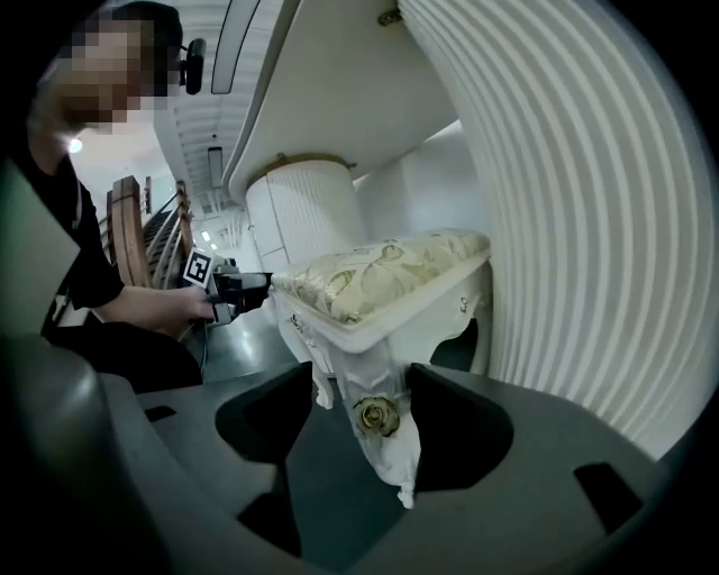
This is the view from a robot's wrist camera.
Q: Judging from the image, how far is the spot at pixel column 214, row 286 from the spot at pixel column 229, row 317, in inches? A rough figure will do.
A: 3 inches
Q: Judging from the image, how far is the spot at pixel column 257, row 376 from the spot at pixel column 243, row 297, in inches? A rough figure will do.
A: 12 inches
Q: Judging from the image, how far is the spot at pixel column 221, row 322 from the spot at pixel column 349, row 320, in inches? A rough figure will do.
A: 13 inches
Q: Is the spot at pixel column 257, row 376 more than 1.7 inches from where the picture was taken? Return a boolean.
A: true
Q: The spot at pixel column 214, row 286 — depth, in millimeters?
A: 257 millimeters
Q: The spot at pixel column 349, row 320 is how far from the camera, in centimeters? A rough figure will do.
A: 9 centimeters
